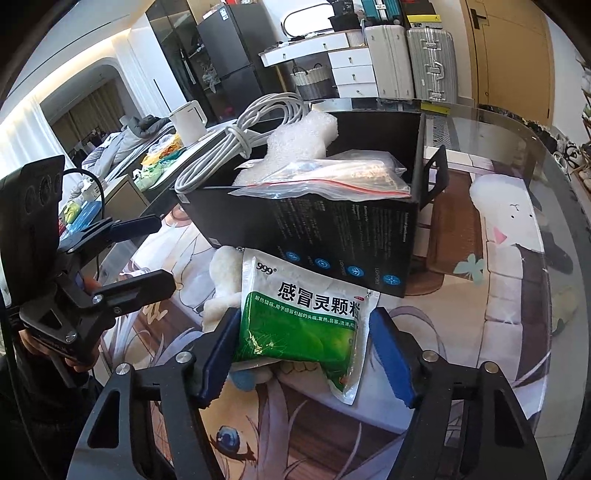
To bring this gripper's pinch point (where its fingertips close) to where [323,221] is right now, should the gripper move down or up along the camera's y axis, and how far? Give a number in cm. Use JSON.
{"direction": "up", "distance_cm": 5.3}

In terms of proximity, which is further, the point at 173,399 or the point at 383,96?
the point at 383,96

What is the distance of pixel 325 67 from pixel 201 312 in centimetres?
221.9

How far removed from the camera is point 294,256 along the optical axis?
148 millimetres

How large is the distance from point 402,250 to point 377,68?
6.176 feet

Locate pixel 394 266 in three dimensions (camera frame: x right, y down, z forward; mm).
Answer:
(45, 5, 110)

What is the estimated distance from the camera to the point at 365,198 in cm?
7.6

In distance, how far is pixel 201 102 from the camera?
2.152 m

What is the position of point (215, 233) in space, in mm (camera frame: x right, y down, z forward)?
(-76, -18, 178)

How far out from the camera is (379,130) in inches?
6.32

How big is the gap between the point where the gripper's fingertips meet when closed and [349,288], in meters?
0.031

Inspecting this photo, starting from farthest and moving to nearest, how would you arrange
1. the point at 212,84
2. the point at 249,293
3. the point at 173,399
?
the point at 212,84, the point at 249,293, the point at 173,399

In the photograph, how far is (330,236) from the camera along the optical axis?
0.115m

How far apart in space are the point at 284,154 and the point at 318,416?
165mm

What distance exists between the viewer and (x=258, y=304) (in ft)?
0.354

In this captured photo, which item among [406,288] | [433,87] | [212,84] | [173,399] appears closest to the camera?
[173,399]

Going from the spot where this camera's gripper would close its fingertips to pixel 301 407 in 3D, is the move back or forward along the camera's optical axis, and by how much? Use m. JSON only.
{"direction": "back", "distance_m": 0.024}

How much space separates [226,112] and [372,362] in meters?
2.922

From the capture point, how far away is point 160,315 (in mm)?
173

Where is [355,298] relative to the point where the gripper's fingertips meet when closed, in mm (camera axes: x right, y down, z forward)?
(29, -10, 5)

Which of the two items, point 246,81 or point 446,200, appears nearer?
point 446,200

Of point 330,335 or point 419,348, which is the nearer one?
point 419,348

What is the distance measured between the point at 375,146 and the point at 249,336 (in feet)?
0.571

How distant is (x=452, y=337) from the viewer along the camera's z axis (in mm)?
106

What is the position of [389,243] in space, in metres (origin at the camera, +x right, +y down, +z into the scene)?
(0.038, -0.006, 0.099)

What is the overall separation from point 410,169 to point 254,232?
0.140m

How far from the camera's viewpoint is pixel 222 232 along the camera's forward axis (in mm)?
169
